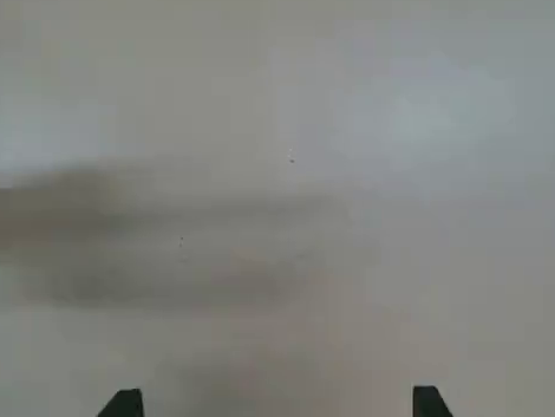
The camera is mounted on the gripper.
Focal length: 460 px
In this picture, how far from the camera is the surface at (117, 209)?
Maybe 22.3 inches.
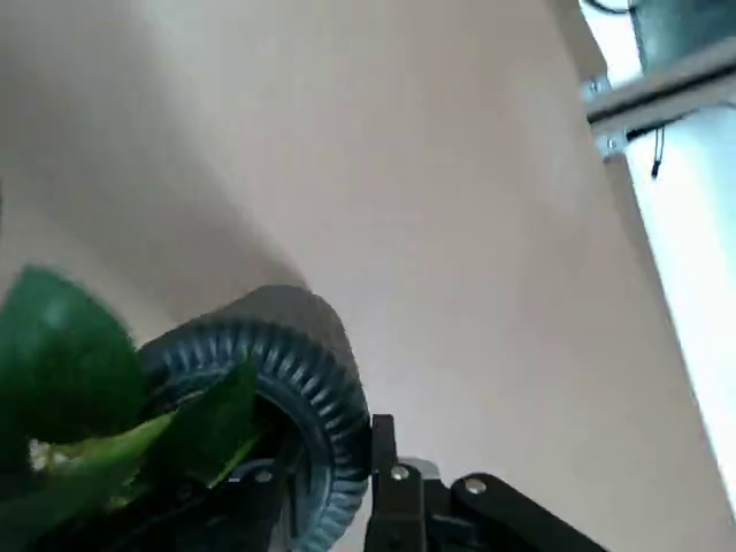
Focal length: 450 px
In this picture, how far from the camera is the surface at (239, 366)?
Maybe 5.1 inches.
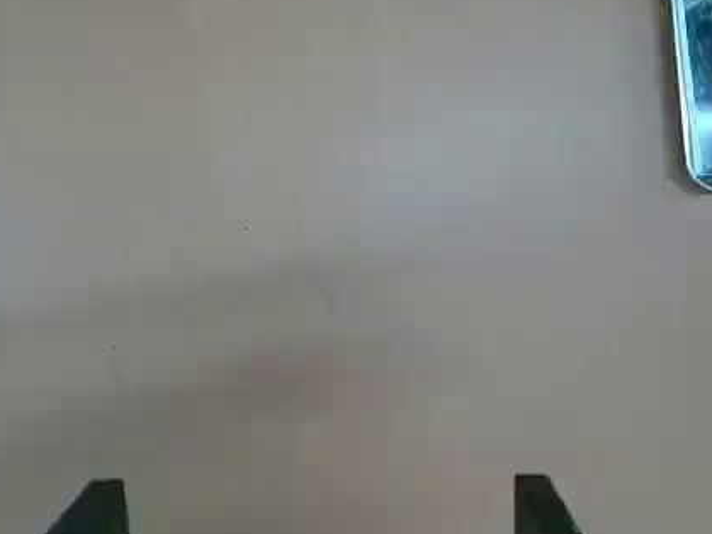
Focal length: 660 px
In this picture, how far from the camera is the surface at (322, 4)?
Maybe 21.3 inches.
